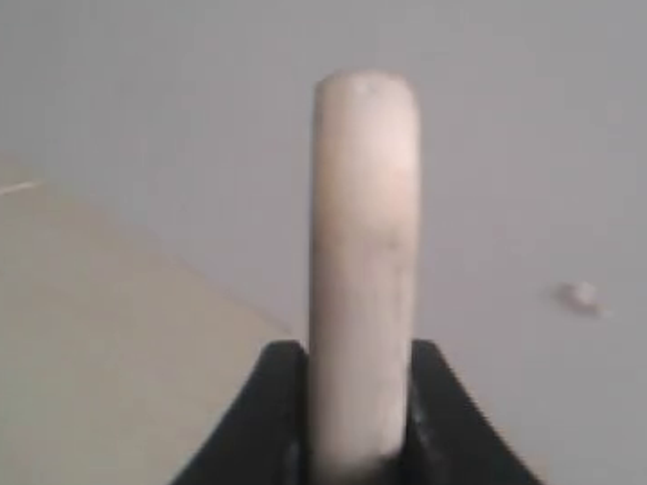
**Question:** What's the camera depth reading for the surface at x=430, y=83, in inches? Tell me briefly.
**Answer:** The depth of the surface at x=430, y=83 is 18.8 inches.

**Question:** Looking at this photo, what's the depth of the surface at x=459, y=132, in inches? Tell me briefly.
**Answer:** From where the picture was taken, the surface at x=459, y=132 is about 18.6 inches away.

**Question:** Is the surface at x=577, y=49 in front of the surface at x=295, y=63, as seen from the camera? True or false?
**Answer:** true

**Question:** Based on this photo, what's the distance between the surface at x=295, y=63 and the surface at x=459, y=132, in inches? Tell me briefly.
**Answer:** From the surface at x=295, y=63 to the surface at x=459, y=132 it is 4.9 inches.

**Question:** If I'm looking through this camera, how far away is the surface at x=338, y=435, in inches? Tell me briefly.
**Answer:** Relative to the camera, the surface at x=338, y=435 sits at a depth of 3.6 inches.

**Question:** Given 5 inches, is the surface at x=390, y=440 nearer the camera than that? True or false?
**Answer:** true

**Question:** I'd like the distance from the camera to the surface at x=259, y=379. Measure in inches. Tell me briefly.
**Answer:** In this image, the depth of the surface at x=259, y=379 is roughly 4.1 inches.

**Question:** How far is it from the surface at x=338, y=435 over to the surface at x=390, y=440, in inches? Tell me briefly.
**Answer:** Between the surface at x=338, y=435 and the surface at x=390, y=440, the distance is 0.2 inches.

